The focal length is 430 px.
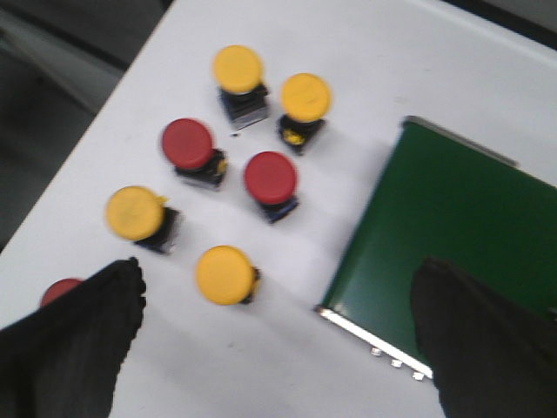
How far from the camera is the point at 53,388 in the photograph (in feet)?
0.235

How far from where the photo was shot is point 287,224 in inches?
14.05

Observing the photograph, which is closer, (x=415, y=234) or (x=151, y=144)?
(x=415, y=234)

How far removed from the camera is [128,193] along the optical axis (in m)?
0.286

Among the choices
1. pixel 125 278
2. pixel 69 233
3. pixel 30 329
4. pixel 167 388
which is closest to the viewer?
pixel 30 329

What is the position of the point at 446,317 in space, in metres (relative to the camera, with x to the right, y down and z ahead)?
(0.038, 0.029, 0.096)

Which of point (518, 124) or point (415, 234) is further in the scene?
point (518, 124)

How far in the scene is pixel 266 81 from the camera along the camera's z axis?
393 millimetres

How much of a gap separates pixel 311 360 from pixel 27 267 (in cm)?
23.8

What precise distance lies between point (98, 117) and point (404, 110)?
27.3 centimetres

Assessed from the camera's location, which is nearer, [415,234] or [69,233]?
[415,234]

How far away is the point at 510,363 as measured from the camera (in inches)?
2.87

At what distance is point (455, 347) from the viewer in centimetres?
9.3

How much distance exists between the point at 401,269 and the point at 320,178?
11.6 centimetres

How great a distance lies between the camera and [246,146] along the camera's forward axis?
14.78 inches

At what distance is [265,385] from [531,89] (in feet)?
1.133

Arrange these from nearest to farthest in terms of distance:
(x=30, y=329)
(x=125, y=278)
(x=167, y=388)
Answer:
1. (x=30, y=329)
2. (x=125, y=278)
3. (x=167, y=388)

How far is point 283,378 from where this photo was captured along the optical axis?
0.326m

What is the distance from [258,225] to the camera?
357mm

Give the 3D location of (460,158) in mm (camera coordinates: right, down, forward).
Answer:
(127, -22, 301)

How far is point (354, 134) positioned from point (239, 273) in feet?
0.571

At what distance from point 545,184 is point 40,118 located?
3.998 feet

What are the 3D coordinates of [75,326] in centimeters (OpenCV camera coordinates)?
(-3.7, 2.5, 7.9)
